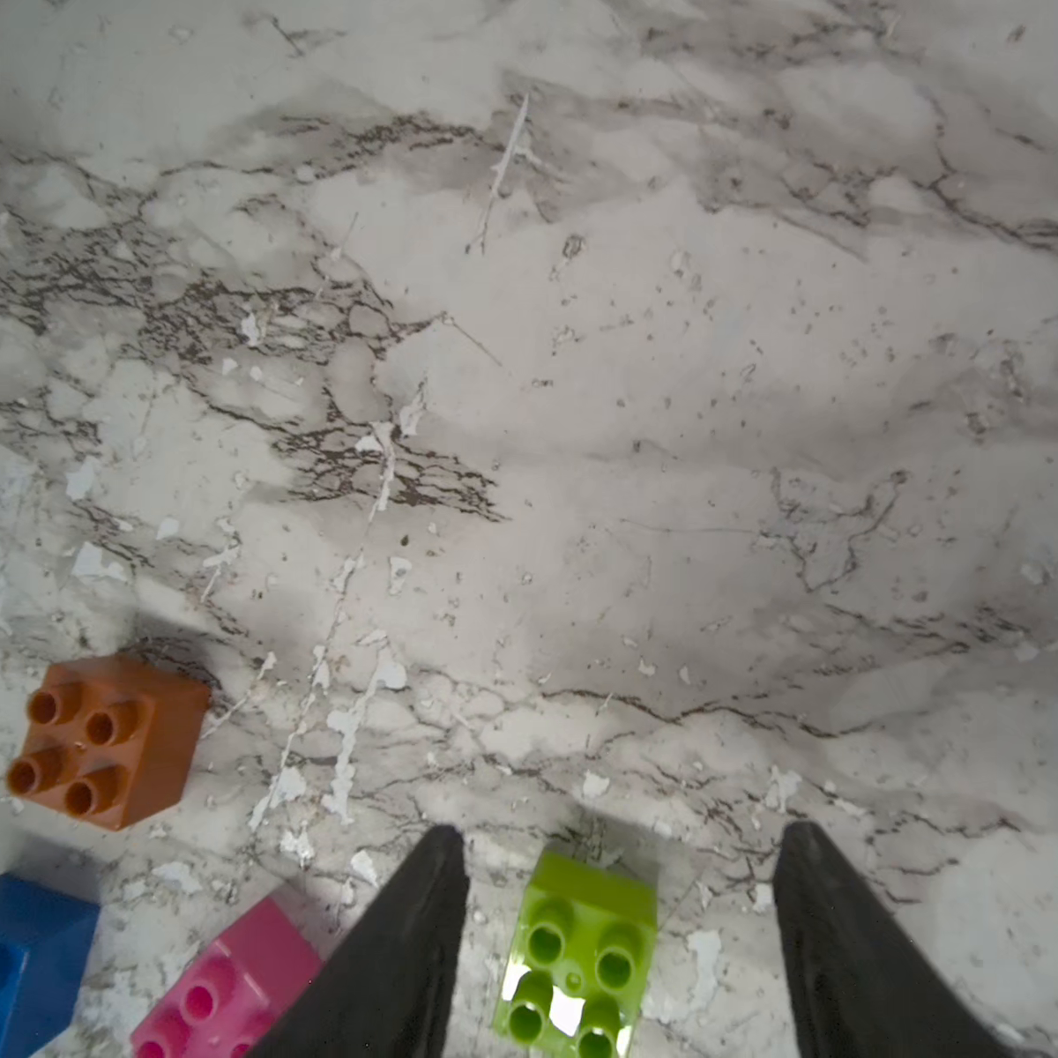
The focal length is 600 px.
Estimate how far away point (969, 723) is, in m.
0.150
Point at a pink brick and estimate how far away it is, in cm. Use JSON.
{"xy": [252, 972], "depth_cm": 14.1}
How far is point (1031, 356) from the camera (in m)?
0.156
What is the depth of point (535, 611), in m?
0.160
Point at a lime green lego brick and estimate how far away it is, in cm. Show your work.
Location: (576, 979)
Opposite edges: (512, 944), (646, 977)
Span in pixels = √((646 − 512)² + (977 − 944)²) = 138 px
Physical span ≈ 3.0 cm
Distance from the camera = focal length × physical span ÷ span in pixels = 600 × 3.0 ÷ 138 = 13.0 cm
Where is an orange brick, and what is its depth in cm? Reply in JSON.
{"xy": [100, 765], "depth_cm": 14.7}
